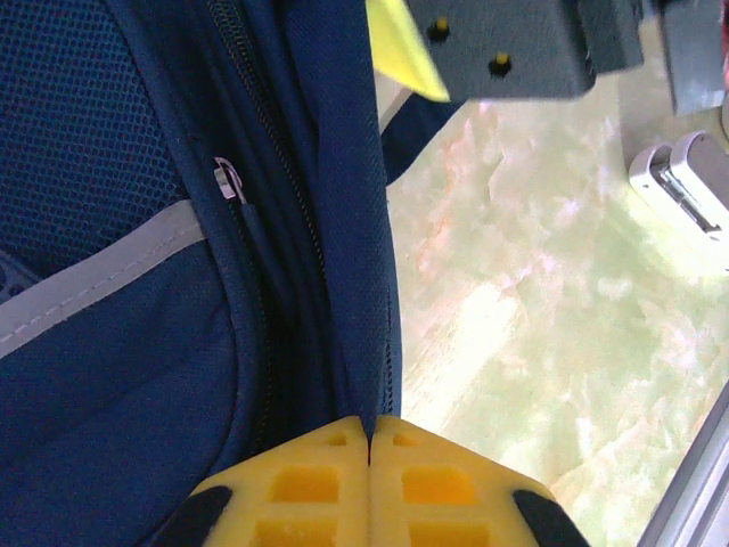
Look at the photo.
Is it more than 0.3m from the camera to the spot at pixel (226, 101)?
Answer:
no
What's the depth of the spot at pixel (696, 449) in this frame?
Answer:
about 0.285m
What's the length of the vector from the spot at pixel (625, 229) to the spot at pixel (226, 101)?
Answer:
about 0.245m
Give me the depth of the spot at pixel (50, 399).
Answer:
about 0.119m
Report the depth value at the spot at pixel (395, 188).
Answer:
about 0.233m
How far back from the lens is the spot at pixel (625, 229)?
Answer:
about 0.273m
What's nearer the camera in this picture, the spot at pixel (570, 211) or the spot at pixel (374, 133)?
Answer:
the spot at pixel (374, 133)
